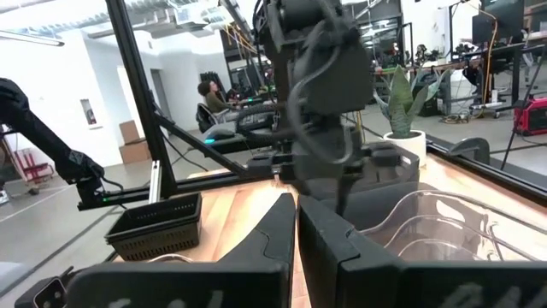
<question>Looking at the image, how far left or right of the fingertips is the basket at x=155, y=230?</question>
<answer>213 millimetres to the left</answer>
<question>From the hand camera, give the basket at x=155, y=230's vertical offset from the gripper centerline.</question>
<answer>232 millimetres down</answer>
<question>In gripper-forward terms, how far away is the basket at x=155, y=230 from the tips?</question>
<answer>302 millimetres</answer>
